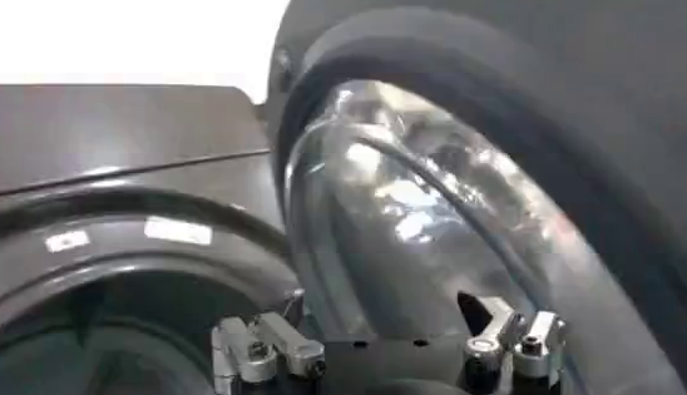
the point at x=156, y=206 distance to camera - 51.4 centimeters.
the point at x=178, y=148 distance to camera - 58.1 centimeters.
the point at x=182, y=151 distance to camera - 58.3 centimeters.
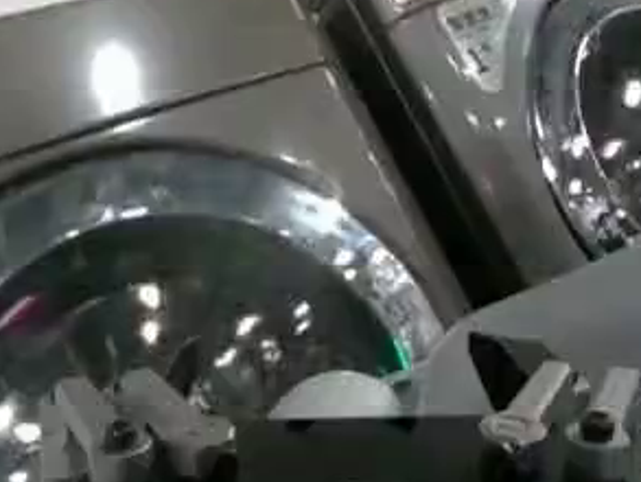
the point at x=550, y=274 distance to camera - 82.2 centimeters.
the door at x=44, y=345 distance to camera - 58.6 centimeters.
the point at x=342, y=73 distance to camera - 81.1 centimeters.
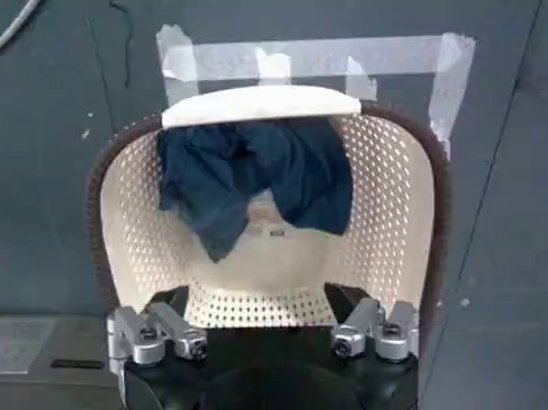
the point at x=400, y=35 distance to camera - 43.4 centimeters.
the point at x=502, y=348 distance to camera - 72.5 centimeters.
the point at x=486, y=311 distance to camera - 67.0 centimeters.
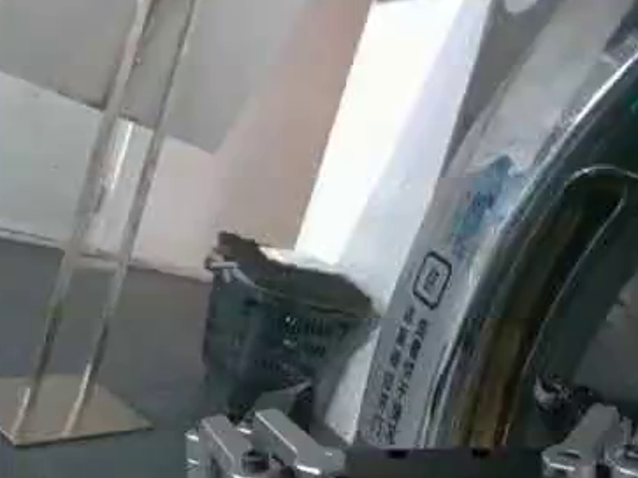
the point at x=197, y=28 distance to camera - 138.6 centimeters.
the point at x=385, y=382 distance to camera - 25.5 centimeters.
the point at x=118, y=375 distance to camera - 164.9 centimeters.
